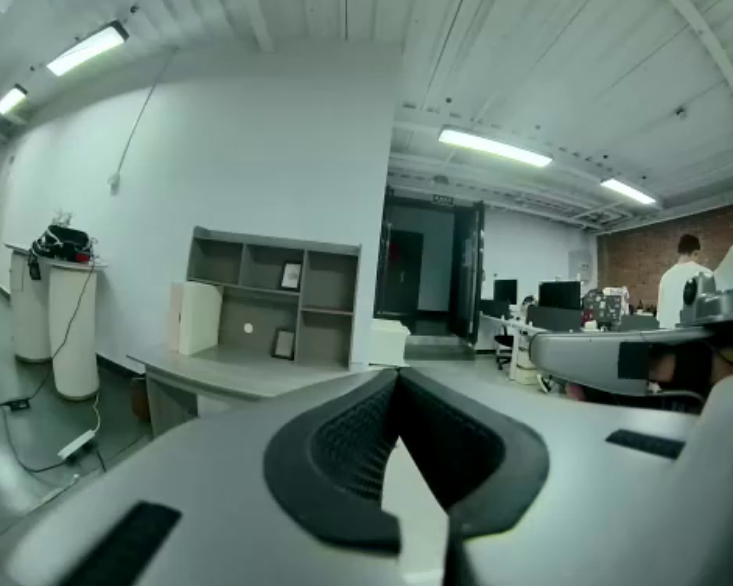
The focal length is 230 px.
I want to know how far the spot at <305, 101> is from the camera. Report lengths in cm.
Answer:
Its depth is about 112.0 centimeters.
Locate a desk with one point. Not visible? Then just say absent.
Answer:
<226, 370>
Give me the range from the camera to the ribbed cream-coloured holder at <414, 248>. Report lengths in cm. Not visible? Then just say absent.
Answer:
absent
